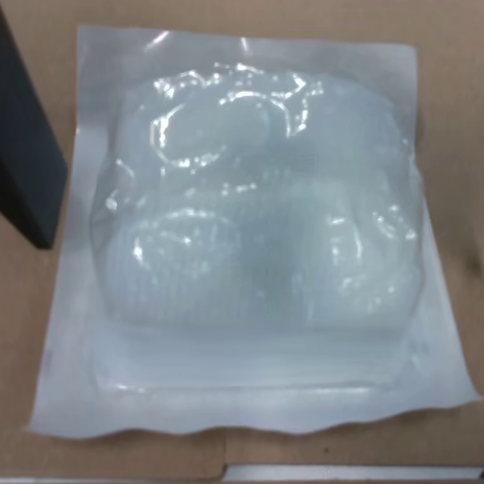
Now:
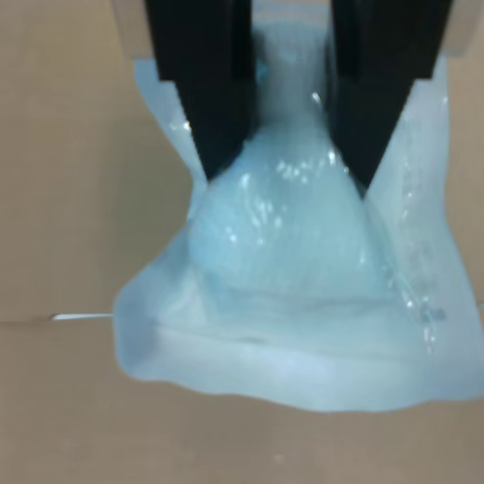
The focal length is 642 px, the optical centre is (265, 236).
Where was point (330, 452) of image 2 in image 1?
out of view
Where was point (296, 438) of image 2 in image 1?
out of view
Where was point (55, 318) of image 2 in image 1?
out of view
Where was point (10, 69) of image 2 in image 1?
out of view
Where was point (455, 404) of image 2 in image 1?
out of view
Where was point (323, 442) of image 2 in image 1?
out of view
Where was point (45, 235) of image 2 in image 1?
out of view
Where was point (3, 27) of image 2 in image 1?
out of view
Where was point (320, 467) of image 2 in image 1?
out of view
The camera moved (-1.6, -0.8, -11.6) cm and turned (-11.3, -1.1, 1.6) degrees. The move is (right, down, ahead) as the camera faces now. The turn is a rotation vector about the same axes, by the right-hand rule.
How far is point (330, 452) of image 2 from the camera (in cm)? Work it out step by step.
Match in image 1: out of view, so can't triangulate
Estimated depth ≈ 20.9 cm
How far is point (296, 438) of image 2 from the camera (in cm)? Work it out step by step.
Match in image 1: out of view, so can't triangulate
Estimated depth ≈ 21.0 cm
